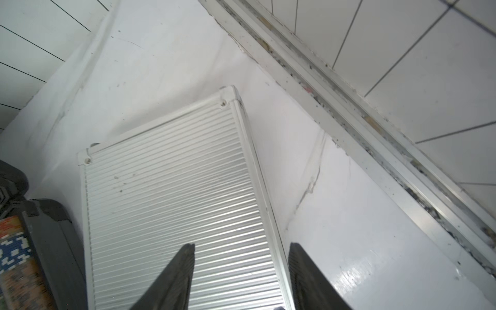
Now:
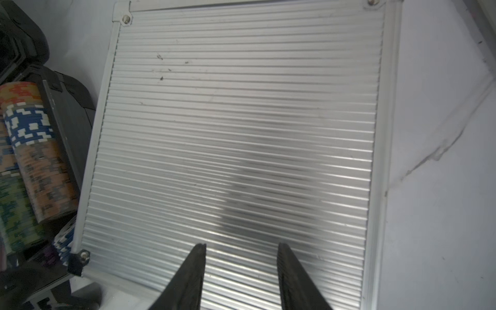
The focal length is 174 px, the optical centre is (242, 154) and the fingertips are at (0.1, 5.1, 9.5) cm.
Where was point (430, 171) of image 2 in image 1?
[310, 202]
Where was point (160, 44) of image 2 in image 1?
[114, 168]
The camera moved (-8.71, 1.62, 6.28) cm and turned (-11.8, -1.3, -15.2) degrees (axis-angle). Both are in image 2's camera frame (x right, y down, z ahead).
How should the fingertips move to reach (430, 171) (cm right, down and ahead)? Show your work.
In image 1: (310, 202)
Lens distortion: small
With the camera's turn undone = (310, 202) rotated by (11.8, 1.3, 15.2) degrees = (302, 182)
Disparity in x = 302 - 430 = -128 px
Pixels from centre = 302 - 242 = 60 px
Depth = (focal length · move right - pixels from centre · move ahead) / disparity = (174 · (-8.71) - 60 · 6.28) / (-128) = (-1515.54 - 376.8) / (-128) = -1892.34 / (-128) = 14.8 cm
Right of the camera = (x - centre x) · depth / focal length = (430 - 242) · 14.8 / 174 = 16.0 cm
Down from the camera = (y - centre y) · depth / focal length = (171 - 154) · 14.8 / 174 = 1.4 cm
Offset = (right, down, depth) - fingertips = (16.0, 1.4, 14.8) - (0.1, 5.1, 9.5) = (15.9, -3.7, 5.3) cm
Between the fingers? no
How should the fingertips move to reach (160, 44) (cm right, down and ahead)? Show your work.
In image 1: (114, 168)
Lens distortion: small, but non-square pixels can throw off triangulation
Estimated depth ≈ 13.8 cm
Right of the camera ≈ -6.5 cm
Down from the camera ≈ -8.2 cm
Offset = (right, down, depth) - fingertips = (-6.5, -8.2, 13.8) - (0.1, 5.1, 9.5) = (-6.6, -13.3, 4.3) cm
Between the fingers? no
